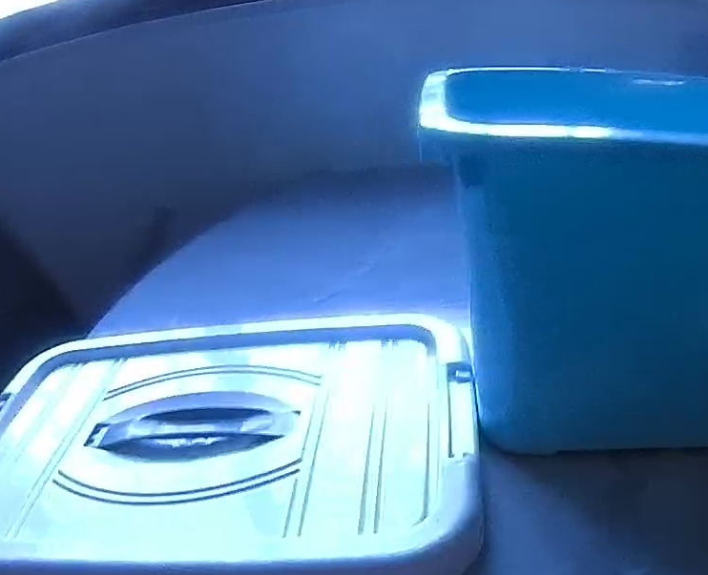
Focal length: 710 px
So how far away from us is the surface at <701, 420> in this picture? Report lengths in m. Round it.
0.33
How far does the camera sit from the surface at <135, 256>? Report lengths in m. Round it.
0.98
Tell me: the surface at <237, 444> or the surface at <289, 144>, which is nearer the camera?
surface at <237, 444>
For this image, determine the depth of the surface at <151, 83>. Report lengths in m. Round it.
0.89
what depth is the surface at <451, 491> at
Report lengths in m. Round it.
0.31
What's the length of the vector from the surface at <289, 144> to the surface at <273, 124>? Report lengths in m. Round it.
0.03
Estimate how far from the lens the surface at <273, 124> is. Report lengths in m. Round it.
0.90
So how far is the surface at <237, 444> from the surface at <701, 420>? Report lengths in m. Round it.
0.24
